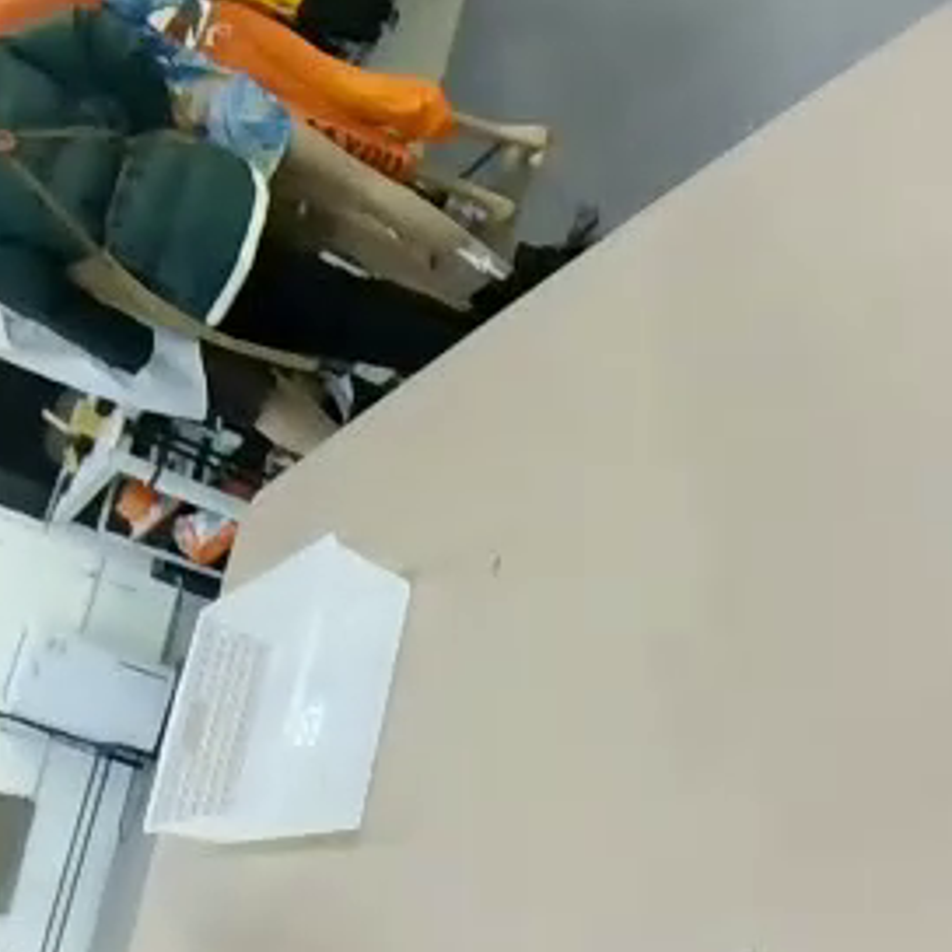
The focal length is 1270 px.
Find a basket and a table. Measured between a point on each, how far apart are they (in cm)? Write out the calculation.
Basket: at (281, 694), depth ≈ 109.5 cm
Table: at (922, 582), depth ≈ 49.8 cm
Gap across the image ≈ 31.5 cm
Depth gap = 109.5 - 49.8 = 59.7 cm
Straight-line distance = sqrt(gap across the image^2 + depth gap^2) = sqrt(31.5^2 + 59.7^2) = 67.5 cm
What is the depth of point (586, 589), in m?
0.729
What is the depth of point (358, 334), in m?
2.460
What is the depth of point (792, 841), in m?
0.518
